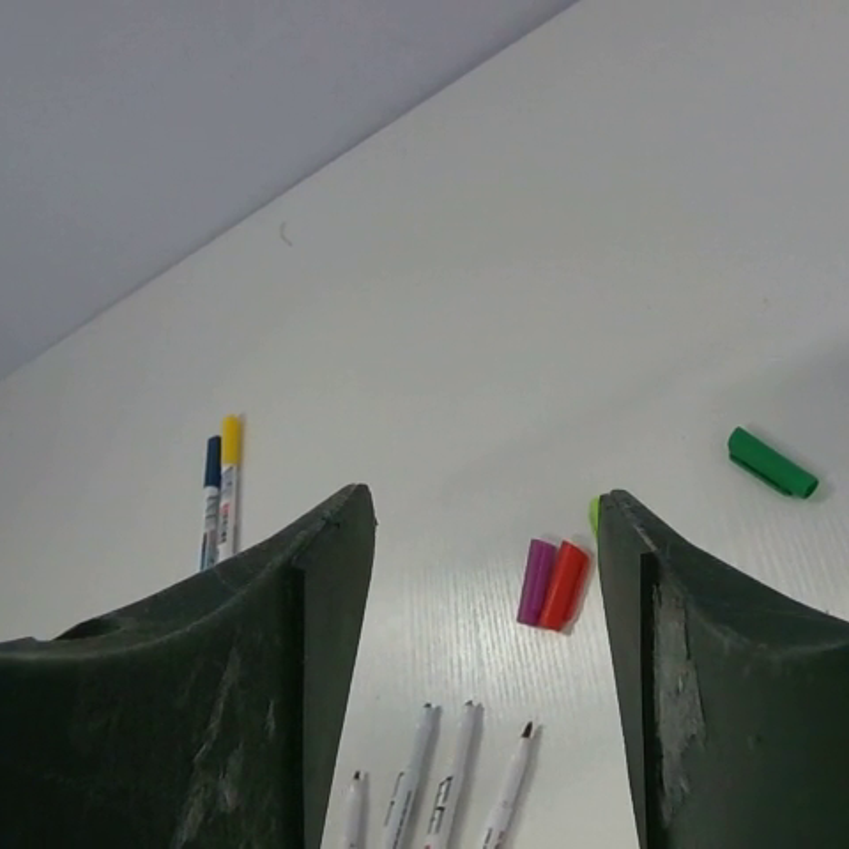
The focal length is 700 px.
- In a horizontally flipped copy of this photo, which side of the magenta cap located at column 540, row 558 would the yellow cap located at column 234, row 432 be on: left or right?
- Right.
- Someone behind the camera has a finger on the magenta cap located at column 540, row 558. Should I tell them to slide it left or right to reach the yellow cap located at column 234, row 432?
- Left.
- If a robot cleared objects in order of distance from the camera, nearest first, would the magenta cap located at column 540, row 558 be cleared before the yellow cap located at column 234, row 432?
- Yes.
